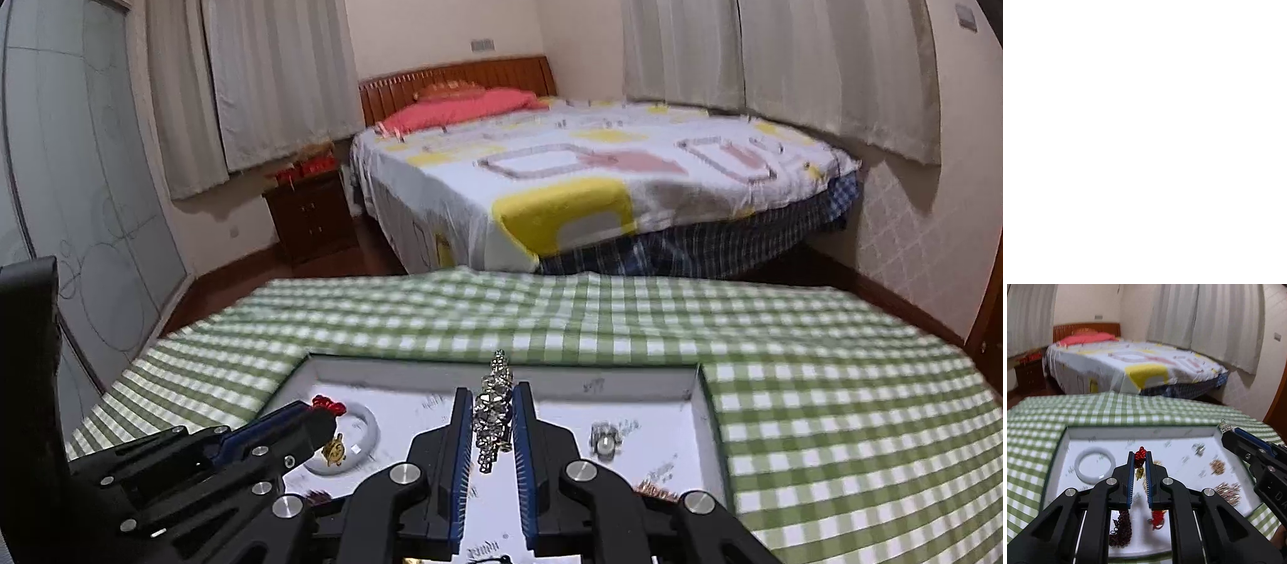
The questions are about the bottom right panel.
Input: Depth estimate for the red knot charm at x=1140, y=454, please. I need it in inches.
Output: ~5.1 in
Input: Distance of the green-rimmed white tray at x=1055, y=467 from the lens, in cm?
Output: ~15.9 cm
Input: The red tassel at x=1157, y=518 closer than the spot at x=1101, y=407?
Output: yes
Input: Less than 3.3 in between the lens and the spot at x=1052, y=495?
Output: no
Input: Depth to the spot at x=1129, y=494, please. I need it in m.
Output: ~0.073 m
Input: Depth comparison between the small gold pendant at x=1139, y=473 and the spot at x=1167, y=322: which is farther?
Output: the spot at x=1167, y=322
